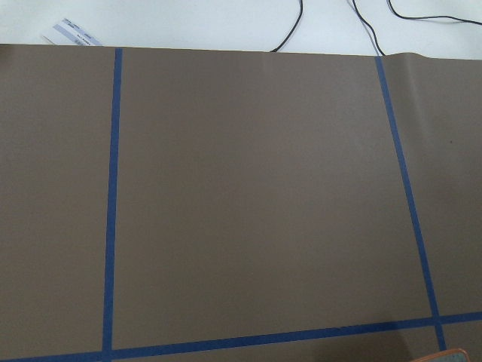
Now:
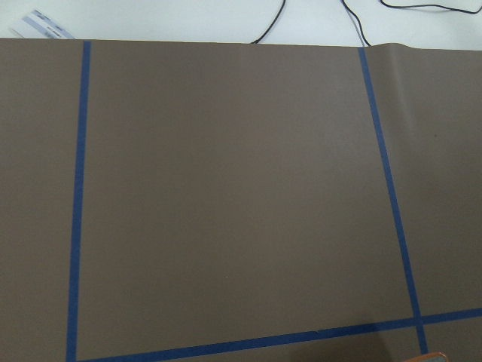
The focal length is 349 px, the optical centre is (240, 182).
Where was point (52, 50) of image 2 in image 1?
[86, 57]
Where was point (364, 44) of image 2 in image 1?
[378, 53]
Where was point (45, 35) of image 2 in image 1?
[75, 43]
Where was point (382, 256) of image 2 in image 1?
[400, 256]
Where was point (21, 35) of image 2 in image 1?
[52, 42]
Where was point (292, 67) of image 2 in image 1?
[313, 75]
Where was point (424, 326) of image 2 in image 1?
[442, 325]
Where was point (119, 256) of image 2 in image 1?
[150, 252]
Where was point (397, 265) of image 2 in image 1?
[415, 266]
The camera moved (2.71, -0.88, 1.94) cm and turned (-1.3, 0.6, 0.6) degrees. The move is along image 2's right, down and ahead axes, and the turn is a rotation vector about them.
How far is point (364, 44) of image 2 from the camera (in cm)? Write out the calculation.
Same point in image 1: (378, 53)
Lens distortion: small
With the camera's turn undone = (378, 53) rotated by (1.3, -0.6, -0.6) degrees = (374, 43)
Disparity in x = 374 − 364 = 10 px
Pixels from centre = 374 − 240 = 134 px
Depth = (focal length × move right − pixels from centre × move ahead) / disparity = (349 × 2.71 − 134 × 1.94) / 10 = (945.79 − 259.96) / 10 = 685.83 / 10 = 68.6 cm
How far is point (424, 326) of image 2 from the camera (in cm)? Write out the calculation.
Same point in image 1: (442, 325)
Lens distortion: small
With the camera's turn undone = (442, 325) rotated by (1.3, -0.6, -0.6) degrees = (437, 313)
Disparity in x = 437 − 424 = 13 px
Pixels from centre = 437 − 240 = 197 px
Depth = (focal length × move right − pixels from centre × move ahead) / disparity = (349 × 2.71 − 197 × 1.94) / 13 = (945.79 − 382.18) / 13 = 563.61 / 13 = 43.4 cm
